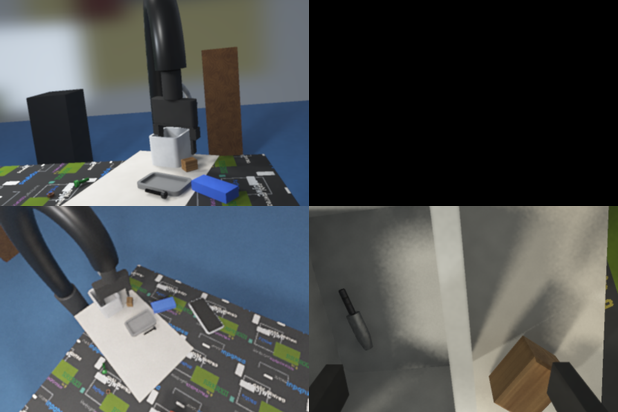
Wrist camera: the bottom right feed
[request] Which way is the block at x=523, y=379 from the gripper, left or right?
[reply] right
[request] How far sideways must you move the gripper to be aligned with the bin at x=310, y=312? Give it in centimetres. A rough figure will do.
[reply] 7 cm left
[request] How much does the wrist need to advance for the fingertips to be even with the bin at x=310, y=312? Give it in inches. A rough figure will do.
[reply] 1 in
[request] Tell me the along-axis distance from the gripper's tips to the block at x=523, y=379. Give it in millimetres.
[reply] 8 mm
